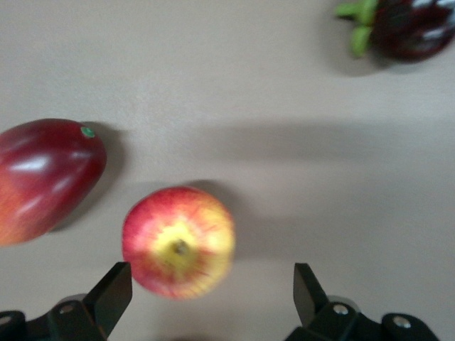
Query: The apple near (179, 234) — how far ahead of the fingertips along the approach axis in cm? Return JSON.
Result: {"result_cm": 0.5}
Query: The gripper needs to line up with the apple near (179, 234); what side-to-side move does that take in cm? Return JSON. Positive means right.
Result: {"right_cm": -2.0}
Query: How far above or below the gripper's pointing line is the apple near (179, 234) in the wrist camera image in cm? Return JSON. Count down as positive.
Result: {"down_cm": -2.5}
